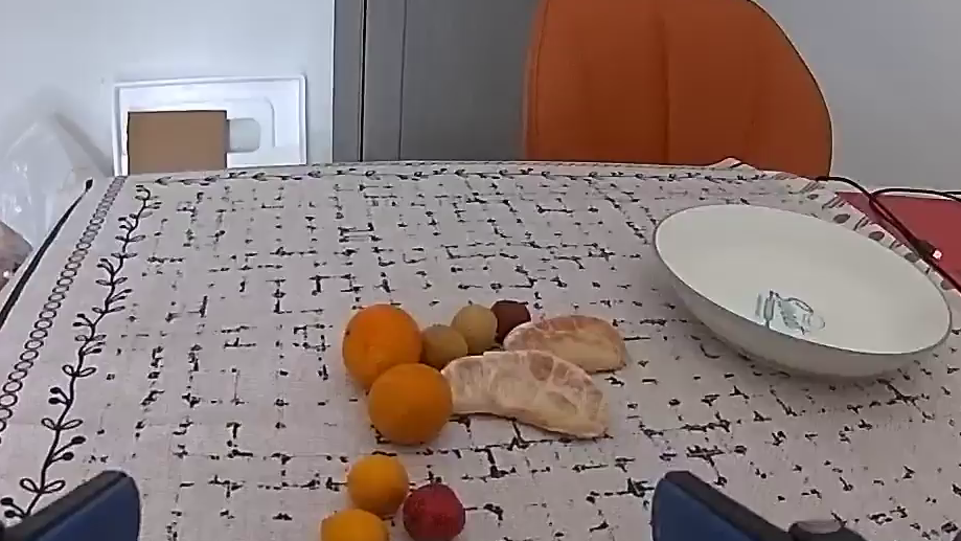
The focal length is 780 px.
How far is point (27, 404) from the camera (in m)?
0.356
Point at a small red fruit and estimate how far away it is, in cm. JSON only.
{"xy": [434, 512], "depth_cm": 29.1}
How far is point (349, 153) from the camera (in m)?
1.919
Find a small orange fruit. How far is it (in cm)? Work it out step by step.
Pixel: (352, 536)
Endpoints: (320, 540), (389, 540)
Apparent span = 389 - 320 = 69 px
Physical span ≈ 2.6 cm
Depth = focal length × physical span / apparent span = 780 × 2.6 / 69 = 29.4 cm
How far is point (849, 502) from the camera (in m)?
0.315
